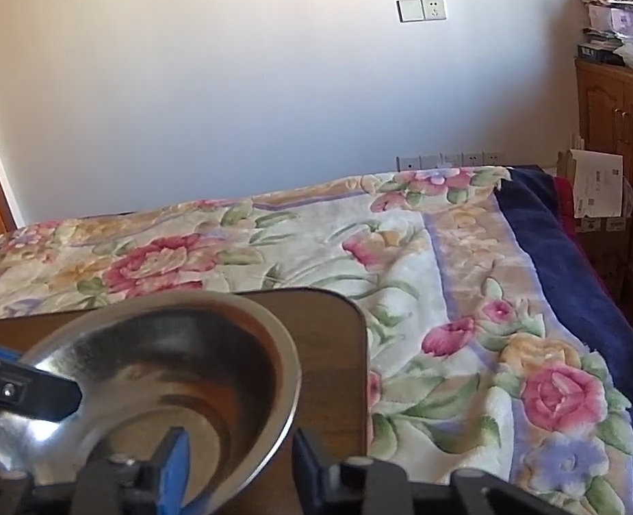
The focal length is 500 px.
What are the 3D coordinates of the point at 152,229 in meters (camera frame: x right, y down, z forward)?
(-0.383, -0.071, 1.159)

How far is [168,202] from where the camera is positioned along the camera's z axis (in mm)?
2020

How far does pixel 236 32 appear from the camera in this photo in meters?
1.710

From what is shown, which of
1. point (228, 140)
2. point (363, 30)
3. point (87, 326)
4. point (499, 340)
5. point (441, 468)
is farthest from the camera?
point (228, 140)

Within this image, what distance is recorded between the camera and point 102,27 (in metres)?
1.720

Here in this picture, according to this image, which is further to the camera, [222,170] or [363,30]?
[222,170]

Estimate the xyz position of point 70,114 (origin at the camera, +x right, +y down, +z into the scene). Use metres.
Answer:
(-0.990, -0.625, 1.880)

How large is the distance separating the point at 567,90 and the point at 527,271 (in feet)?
4.169

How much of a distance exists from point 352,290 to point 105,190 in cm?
158.1

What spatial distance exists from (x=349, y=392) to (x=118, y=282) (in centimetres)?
85.2

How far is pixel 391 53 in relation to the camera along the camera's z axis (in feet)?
5.566

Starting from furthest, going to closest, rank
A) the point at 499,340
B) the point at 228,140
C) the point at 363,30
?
the point at 228,140 → the point at 363,30 → the point at 499,340

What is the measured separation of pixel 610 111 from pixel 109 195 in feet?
6.411

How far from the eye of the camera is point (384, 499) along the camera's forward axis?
0.078 meters

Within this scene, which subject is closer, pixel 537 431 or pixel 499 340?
pixel 537 431

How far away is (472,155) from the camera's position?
1.822m

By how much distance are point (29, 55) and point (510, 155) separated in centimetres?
196.0

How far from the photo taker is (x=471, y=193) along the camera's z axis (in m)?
1.030

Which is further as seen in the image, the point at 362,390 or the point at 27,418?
the point at 362,390

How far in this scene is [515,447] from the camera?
1.520ft

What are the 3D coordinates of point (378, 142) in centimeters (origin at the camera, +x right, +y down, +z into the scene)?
(23.2, -42.4, 184.2)

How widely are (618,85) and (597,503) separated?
139.1 centimetres

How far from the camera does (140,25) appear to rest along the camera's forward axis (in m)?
1.715
